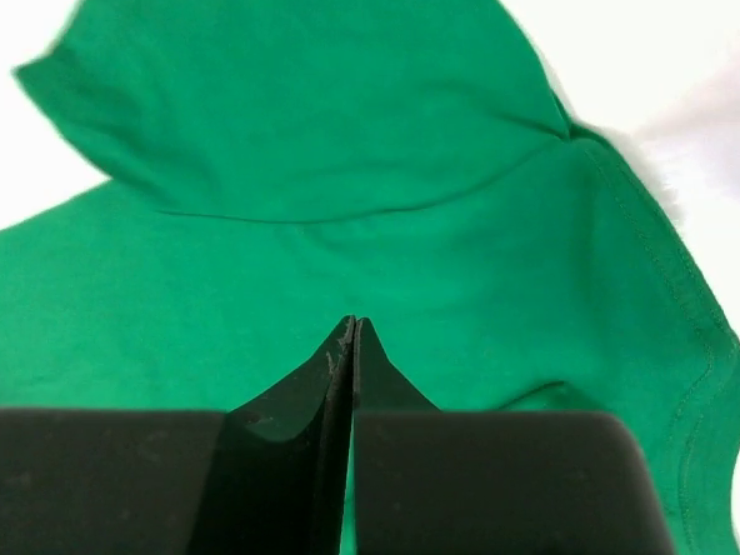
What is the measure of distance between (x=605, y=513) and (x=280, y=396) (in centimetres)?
6.6

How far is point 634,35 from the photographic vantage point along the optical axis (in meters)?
0.15

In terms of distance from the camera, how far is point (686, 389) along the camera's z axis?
19.0 cm

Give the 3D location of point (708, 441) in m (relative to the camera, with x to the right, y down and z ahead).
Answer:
(0.136, 0.066, 0.195)

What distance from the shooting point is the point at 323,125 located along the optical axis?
0.19 m

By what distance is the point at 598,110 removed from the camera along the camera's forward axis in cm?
16.4

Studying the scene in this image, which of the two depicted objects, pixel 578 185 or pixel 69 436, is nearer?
pixel 69 436

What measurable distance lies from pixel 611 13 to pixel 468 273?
103 mm

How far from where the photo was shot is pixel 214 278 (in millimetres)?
239

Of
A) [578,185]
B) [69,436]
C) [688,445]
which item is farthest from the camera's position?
[688,445]

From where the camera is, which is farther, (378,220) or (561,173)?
(378,220)

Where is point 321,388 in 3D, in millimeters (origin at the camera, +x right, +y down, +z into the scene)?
(-9, 21, 92)

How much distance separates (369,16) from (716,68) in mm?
115

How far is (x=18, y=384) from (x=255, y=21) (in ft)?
0.83

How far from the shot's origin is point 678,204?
0.17 metres

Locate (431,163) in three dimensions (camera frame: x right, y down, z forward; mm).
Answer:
(24, -44, 188)

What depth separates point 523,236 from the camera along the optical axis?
0.621 ft

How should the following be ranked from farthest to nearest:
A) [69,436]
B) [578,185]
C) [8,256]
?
[8,256], [578,185], [69,436]

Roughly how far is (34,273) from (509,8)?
0.880 ft

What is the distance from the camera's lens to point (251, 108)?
200 mm

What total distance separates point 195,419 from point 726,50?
0.602 feet

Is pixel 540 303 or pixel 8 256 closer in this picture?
pixel 540 303

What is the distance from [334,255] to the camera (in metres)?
0.22
